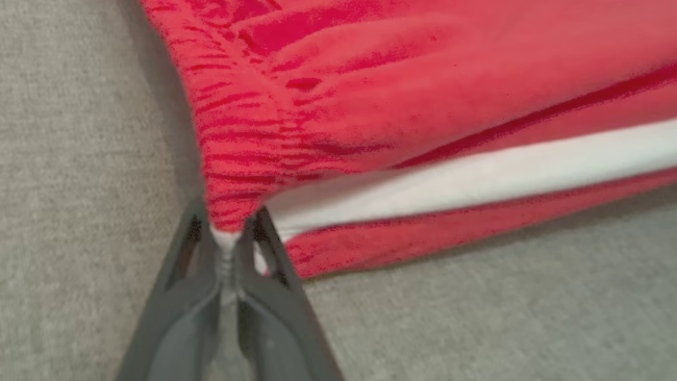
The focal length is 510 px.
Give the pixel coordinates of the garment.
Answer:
[405, 56]

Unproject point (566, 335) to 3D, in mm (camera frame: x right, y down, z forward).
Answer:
(54, 35, 141)

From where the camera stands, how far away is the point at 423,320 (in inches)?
5.00

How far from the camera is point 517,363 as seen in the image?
130mm

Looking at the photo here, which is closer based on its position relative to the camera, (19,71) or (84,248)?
(84,248)

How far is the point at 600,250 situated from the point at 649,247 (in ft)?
0.071

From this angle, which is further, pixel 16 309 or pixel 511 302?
pixel 511 302

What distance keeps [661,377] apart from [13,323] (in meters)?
0.150

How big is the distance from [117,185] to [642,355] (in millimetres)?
137

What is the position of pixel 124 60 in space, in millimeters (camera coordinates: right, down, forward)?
(-66, -40, 150)

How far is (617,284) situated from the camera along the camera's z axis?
0.526ft

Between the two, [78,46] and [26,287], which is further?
[78,46]

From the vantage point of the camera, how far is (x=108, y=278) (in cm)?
10.4

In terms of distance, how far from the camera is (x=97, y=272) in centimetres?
10.4

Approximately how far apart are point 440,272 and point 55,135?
0.339 ft

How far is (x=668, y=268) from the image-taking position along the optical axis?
17.5 cm

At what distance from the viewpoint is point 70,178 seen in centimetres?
11.5

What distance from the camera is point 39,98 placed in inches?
5.04

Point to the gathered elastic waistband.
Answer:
(237, 121)
